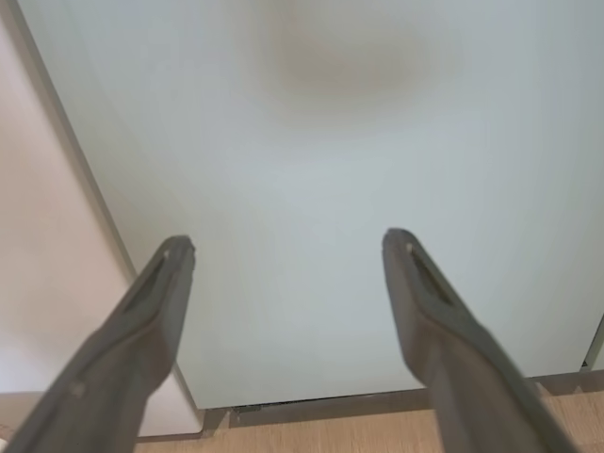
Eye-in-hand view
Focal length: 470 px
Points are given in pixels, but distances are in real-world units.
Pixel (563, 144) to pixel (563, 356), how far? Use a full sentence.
In the real scene, pixel (563, 144) and pixel (563, 356) are separated by 26.8 cm, point to point.
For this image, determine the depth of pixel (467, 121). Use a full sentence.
Measured from the camera, pixel (467, 121) is 31.5 cm away.
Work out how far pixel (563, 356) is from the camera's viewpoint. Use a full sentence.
Seen from the camera, pixel (563, 356) lies at a depth of 49.8 cm.
